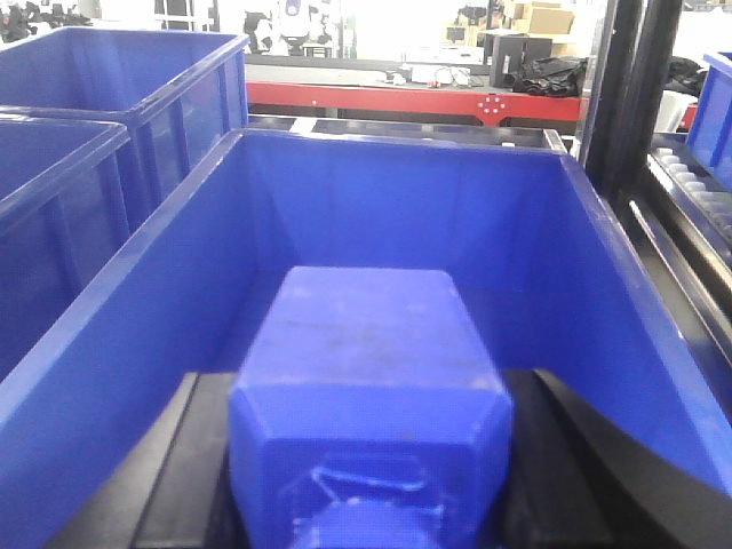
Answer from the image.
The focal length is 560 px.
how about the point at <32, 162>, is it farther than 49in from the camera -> nope
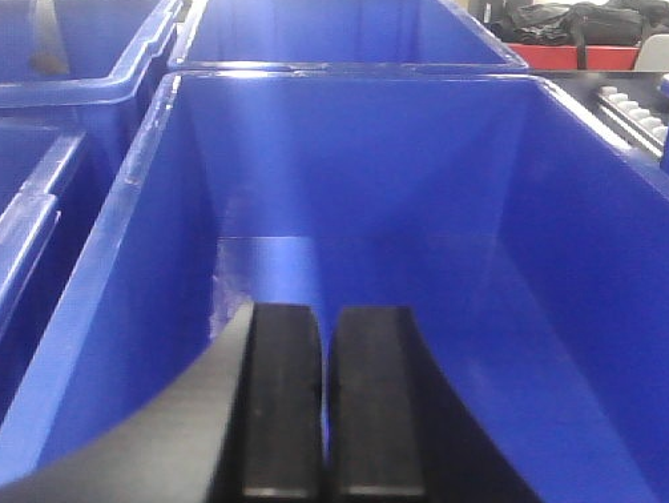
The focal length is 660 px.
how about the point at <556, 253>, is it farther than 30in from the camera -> nope
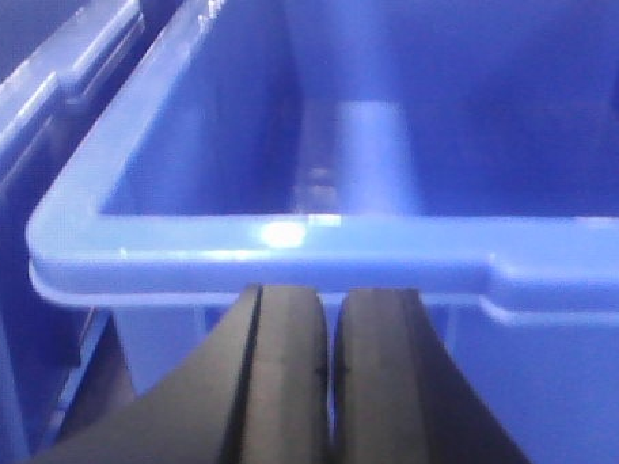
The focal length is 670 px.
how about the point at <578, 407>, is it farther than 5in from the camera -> yep
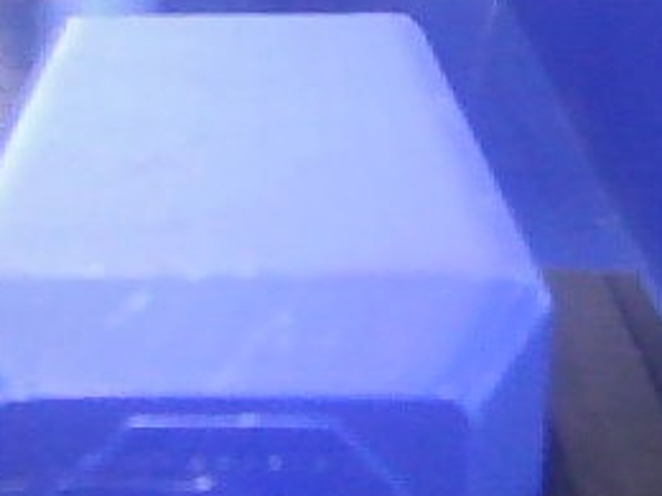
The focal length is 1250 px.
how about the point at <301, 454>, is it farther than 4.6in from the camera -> nope
